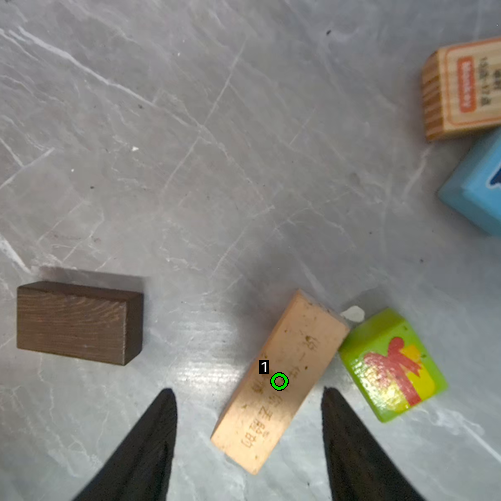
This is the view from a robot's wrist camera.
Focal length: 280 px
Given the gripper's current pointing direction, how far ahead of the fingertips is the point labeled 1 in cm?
2.1 centimeters
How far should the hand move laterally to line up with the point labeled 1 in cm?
right: 1.4 centimeters
